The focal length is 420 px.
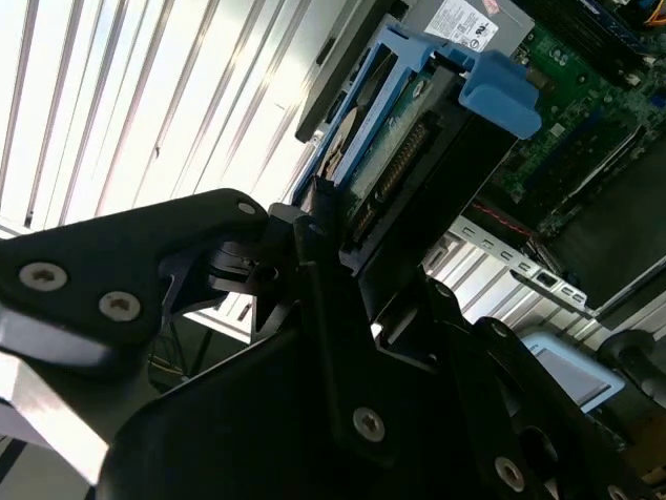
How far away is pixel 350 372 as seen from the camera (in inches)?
2.87

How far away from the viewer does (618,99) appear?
1.446 ft

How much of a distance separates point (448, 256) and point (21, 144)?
1.844ft

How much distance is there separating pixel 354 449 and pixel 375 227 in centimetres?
7.1

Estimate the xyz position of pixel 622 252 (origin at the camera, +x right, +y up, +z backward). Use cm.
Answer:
(29.2, -0.3, -41.8)

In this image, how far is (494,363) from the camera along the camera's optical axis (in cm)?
10.7

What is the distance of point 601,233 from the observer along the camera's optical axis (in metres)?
0.464

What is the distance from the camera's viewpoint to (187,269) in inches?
3.84

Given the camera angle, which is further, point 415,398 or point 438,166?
point 438,166

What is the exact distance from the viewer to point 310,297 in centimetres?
8.9

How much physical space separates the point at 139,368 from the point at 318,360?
0.030m

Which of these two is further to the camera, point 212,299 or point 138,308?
point 212,299

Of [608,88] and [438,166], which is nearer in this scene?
[438,166]

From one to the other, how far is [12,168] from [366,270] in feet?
1.911

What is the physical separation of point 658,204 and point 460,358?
443 millimetres

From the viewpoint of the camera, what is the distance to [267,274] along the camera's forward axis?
0.375ft

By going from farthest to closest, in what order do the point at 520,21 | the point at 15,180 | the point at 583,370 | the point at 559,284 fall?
the point at 583,370 > the point at 15,180 > the point at 559,284 > the point at 520,21

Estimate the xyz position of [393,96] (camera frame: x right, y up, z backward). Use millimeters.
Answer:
(20, 51, -136)

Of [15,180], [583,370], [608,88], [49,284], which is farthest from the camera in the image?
[583,370]

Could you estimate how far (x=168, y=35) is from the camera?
1.423 ft

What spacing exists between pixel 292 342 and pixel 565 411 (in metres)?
0.067

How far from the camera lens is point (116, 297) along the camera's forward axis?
0.070 m

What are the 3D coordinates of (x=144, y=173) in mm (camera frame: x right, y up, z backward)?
(-237, 96, -519)
